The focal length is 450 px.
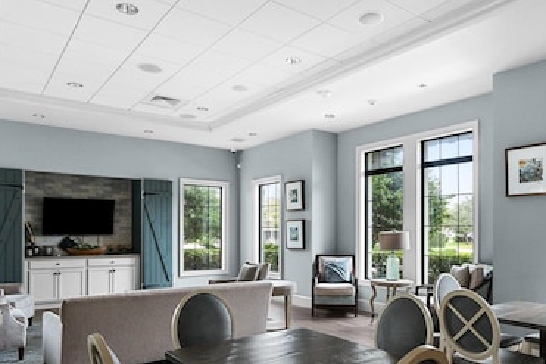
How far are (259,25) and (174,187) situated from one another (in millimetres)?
5257

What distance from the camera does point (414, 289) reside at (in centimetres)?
612

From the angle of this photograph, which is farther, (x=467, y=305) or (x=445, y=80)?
(x=445, y=80)

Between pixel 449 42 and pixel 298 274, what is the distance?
4833 millimetres

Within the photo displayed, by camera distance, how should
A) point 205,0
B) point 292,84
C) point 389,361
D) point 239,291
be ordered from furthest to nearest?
point 292,84 → point 239,291 → point 205,0 → point 389,361

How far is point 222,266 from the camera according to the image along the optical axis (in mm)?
9235

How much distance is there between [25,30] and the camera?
14.4 ft

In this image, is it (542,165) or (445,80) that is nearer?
(542,165)

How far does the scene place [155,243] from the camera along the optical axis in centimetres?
839

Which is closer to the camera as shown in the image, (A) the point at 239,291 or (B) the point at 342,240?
(A) the point at 239,291

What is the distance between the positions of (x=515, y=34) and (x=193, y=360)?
367 cm

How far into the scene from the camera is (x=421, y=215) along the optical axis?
6.38 meters

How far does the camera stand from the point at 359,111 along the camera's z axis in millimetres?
6482

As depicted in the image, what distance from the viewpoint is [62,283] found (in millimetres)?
7574

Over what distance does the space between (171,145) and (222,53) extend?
4394mm

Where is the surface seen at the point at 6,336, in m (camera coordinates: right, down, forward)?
(-2.52, 1.49, 4.35)

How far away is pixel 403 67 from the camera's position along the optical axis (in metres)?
4.71

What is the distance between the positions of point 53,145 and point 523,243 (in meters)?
7.12

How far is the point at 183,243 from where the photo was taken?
8.79 m

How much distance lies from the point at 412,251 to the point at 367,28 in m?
3.49

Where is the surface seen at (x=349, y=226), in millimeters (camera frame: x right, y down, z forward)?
(1295, 755, 7396)

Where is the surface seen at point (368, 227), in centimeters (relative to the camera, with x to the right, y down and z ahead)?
(158, 76, 719)

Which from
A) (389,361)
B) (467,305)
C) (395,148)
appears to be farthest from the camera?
(395,148)
